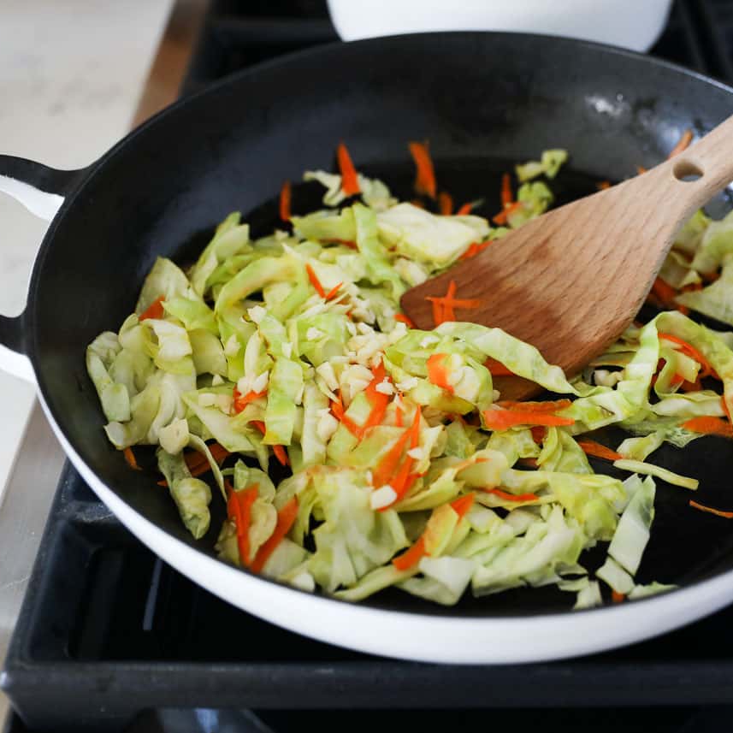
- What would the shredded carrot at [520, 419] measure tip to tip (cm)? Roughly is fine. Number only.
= 3
